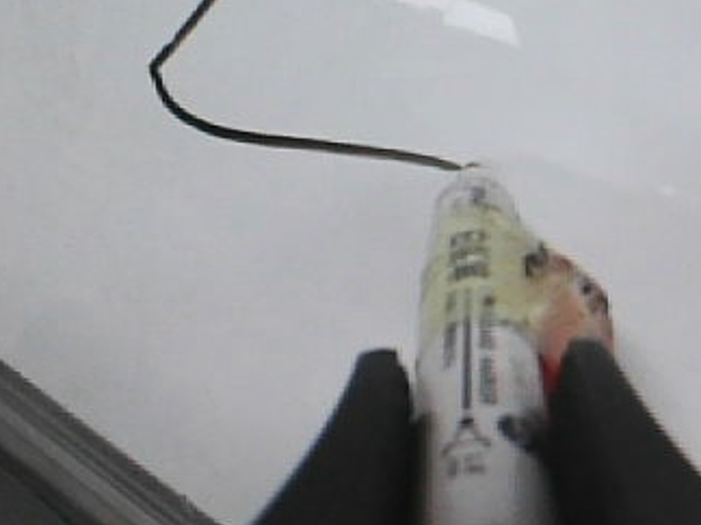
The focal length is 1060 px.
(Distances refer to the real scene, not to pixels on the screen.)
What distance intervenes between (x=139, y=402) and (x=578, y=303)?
0.154m

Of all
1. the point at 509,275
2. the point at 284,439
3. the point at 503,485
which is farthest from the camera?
the point at 284,439

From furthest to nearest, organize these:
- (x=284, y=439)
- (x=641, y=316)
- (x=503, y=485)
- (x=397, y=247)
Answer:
(x=284, y=439), (x=397, y=247), (x=641, y=316), (x=503, y=485)

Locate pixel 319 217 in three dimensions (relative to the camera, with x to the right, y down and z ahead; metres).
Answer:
(-0.007, -0.010, 0.233)

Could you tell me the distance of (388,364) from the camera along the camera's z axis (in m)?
0.112

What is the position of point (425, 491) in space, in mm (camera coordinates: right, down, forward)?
(7, 20, 94)

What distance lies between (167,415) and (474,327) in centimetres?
16.8

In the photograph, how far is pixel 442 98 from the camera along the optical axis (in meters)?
0.210

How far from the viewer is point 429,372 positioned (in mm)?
109

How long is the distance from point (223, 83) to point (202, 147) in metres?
0.017

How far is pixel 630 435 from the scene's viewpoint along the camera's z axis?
9.2 cm

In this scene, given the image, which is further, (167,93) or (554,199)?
(167,93)

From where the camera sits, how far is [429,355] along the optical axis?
11.2cm

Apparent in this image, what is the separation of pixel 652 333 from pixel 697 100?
0.140ft

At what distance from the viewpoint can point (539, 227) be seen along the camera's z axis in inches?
7.85

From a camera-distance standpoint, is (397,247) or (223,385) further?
(223,385)

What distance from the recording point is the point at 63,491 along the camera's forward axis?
28.7cm

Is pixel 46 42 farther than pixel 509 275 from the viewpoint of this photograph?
Yes

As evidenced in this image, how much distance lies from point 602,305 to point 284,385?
94 millimetres

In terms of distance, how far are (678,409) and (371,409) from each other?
0.343ft

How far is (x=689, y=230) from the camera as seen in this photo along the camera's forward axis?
18.1 cm

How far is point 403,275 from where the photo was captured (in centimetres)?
22.1

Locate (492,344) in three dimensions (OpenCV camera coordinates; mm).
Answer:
(15, 8, 109)
